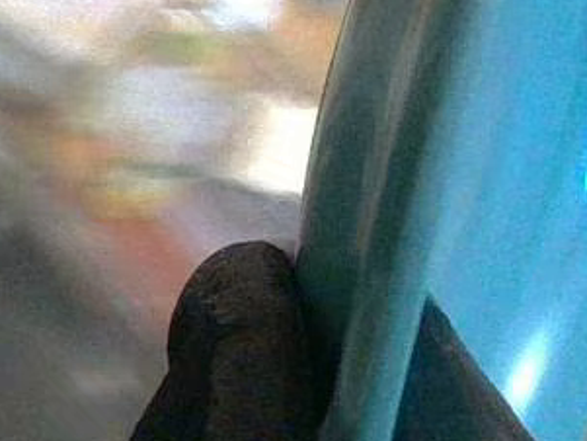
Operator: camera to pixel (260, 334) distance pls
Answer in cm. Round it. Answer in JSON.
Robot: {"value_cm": 7}
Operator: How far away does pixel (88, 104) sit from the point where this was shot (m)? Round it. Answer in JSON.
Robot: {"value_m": 0.43}
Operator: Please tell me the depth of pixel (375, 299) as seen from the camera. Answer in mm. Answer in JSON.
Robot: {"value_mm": 64}
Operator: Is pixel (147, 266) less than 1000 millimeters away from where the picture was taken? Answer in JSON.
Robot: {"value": true}
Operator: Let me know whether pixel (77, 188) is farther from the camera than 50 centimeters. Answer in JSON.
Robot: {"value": false}
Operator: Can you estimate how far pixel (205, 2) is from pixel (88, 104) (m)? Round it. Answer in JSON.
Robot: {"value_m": 0.08}
